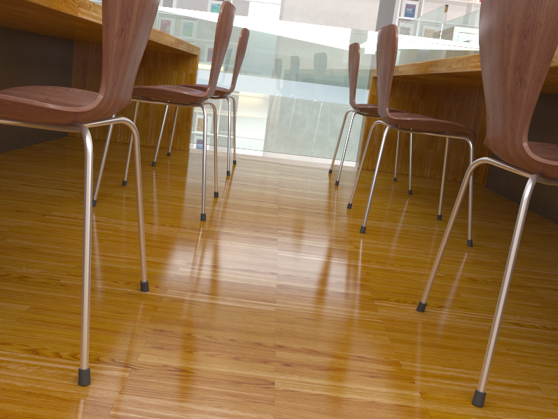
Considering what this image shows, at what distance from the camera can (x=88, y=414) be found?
83 cm

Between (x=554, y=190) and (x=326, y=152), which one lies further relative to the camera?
(x=326, y=152)

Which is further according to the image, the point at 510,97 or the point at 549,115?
the point at 549,115

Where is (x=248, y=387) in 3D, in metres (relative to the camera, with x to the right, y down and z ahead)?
(-0.05, 0.27, 0.96)

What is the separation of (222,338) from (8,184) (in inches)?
53.3

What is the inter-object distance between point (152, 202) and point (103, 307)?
3.27 feet

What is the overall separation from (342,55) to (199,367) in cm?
301

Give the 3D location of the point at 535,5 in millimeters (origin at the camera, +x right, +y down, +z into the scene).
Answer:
(397, -315, 972)

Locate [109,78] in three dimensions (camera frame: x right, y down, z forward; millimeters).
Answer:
(-260, -201, 937)

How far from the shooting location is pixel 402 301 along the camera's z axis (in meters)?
1.46

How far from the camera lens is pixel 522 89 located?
3.39 ft

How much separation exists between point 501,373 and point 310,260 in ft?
2.15

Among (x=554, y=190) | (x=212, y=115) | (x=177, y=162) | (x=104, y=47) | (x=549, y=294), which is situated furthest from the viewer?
(x=212, y=115)

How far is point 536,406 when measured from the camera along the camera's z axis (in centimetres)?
104

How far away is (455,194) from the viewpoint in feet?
10.7

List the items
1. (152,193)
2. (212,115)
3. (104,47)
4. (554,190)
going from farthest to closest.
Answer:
(212,115) → (554,190) → (152,193) → (104,47)

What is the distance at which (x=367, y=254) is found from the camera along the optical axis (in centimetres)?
184

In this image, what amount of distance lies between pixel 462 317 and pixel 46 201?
131cm

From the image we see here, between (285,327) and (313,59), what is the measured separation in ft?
9.01

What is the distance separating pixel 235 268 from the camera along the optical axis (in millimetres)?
1537

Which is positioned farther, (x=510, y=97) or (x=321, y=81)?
(x=321, y=81)

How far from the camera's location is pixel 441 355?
1.19m

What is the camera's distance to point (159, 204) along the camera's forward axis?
2.14m
